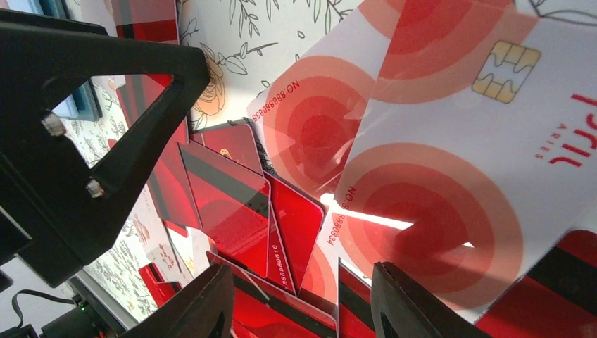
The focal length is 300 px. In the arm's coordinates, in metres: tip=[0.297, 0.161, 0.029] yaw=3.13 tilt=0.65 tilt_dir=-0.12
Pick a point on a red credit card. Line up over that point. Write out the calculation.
Red credit card: at (299, 213)
Spot straight below the gripper: (341, 246)
Error right in the image ~ -0.018 m
Error up in the image ~ 0.008 m
Image right, in the arm's axes = (cos(yaw), sin(yaw)) = (cos(3.13), sin(3.13)) = (-1.000, 0.012)
Image up, in the arm's axes = (-sin(yaw), cos(yaw)) = (-0.012, -1.000)
Move = error right * image right + error up * image up = -0.018 * (-1.000, 0.012) + 0.008 * (-0.012, -1.000) = (0.018, -0.008) m
Target = tip + move = (0.297, 0.161) + (0.018, -0.008) = (0.315, 0.153) m
Length of the move = sqrt(0.018**2 + (-0.008)**2) = 0.01970 m
Already lined up (within 0.02 m)? 0.01970 < 0.02, so yes
